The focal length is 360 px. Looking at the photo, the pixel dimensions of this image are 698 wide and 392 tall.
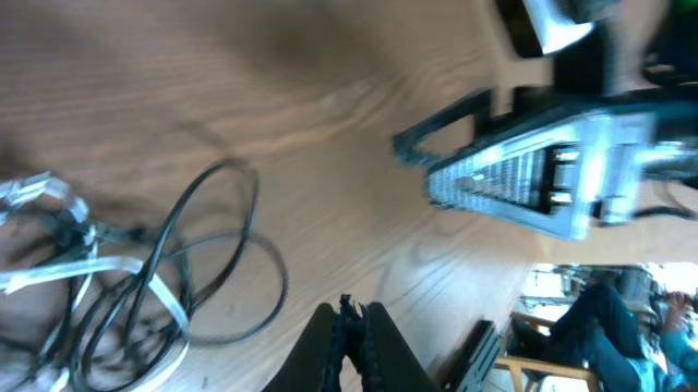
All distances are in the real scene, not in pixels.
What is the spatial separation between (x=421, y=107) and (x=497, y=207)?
1.374 ft

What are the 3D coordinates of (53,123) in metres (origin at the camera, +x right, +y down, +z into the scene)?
(-0.201, -0.049, 0.236)

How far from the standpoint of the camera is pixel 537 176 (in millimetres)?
168

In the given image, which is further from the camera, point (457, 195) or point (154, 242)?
point (154, 242)

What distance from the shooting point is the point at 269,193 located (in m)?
0.350

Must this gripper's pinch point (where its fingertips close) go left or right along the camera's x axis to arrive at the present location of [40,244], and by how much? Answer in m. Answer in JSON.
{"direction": "left", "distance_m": 0.198}

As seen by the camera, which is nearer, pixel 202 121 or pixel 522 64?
pixel 202 121

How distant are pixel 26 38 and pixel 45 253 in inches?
5.58

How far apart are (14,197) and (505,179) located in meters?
0.288

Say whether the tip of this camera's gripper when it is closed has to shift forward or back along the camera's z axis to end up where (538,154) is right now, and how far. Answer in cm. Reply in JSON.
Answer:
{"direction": "forward", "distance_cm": 7.0}

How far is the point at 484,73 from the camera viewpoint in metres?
0.751

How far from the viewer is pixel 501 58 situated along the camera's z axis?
2.530 feet

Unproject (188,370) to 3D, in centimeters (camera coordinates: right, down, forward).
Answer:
(-13.0, 13.9, 27.9)

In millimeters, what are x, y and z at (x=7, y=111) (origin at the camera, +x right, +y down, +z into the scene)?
(-217, -53, 221)

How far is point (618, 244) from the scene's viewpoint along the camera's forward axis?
76.4 cm

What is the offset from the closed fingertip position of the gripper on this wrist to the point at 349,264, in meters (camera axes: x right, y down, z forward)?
(-0.002, 0.046, 0.320)

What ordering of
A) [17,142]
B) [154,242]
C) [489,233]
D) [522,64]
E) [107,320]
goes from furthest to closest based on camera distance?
[522,64]
[489,233]
[154,242]
[107,320]
[17,142]

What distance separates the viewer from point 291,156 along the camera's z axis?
0.373 metres

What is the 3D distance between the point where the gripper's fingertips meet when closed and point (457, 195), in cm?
10.1

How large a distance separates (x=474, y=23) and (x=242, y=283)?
0.718 metres

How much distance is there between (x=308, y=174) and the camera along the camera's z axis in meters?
0.386

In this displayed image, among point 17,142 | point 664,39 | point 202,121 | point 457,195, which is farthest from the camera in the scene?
point 202,121

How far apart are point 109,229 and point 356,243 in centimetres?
25.2

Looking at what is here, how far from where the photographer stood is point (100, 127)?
255 mm

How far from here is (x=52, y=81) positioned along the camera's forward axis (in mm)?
238

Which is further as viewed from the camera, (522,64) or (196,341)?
(522,64)

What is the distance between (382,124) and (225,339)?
0.325 meters
